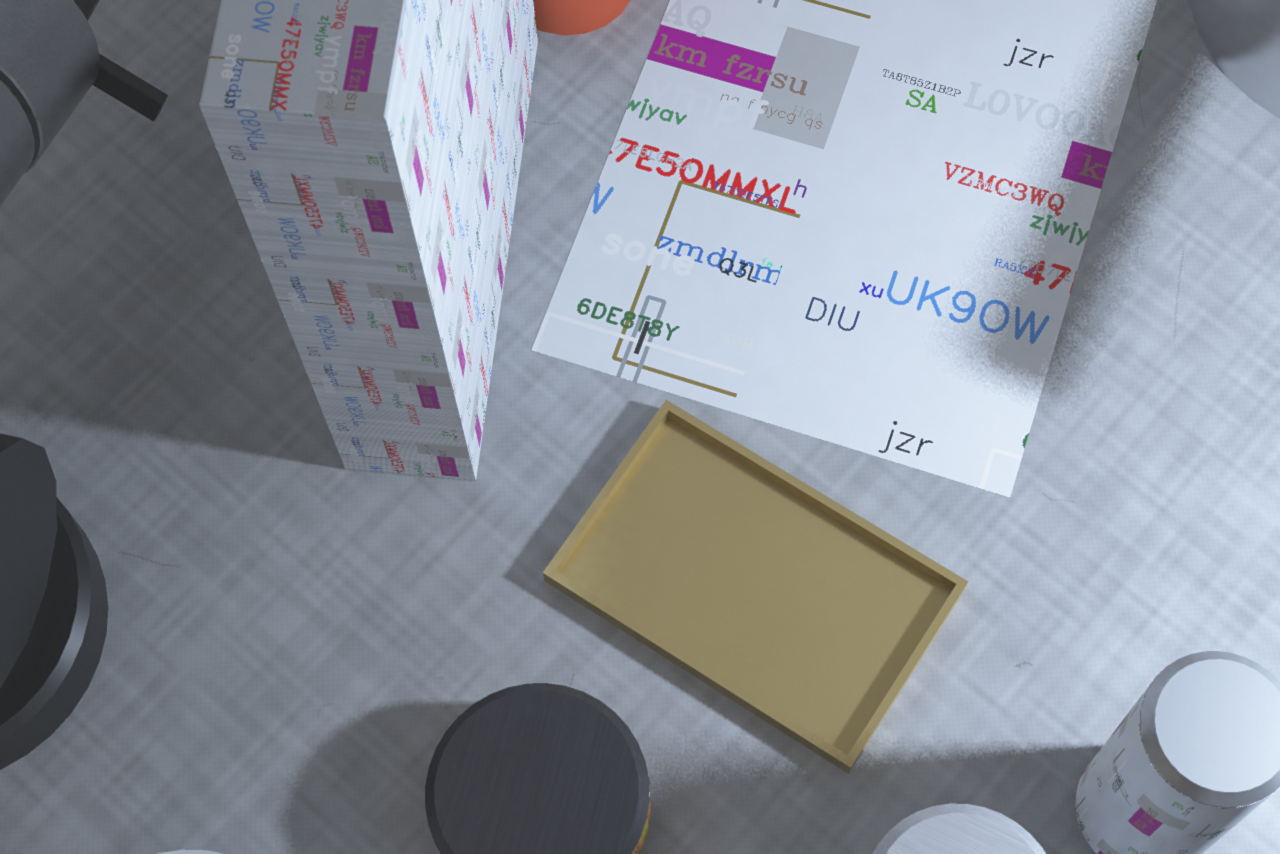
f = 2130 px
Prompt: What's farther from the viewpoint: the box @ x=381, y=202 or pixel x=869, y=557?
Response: pixel x=869, y=557

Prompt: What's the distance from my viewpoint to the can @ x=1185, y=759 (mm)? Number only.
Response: 700

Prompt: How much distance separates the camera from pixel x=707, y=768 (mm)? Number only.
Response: 837

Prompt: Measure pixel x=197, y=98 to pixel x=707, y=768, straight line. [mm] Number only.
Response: 380

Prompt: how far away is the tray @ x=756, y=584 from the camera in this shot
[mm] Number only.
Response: 863

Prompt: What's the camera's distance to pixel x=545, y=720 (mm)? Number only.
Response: 810

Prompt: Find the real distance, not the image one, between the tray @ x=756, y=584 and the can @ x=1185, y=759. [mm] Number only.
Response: 214

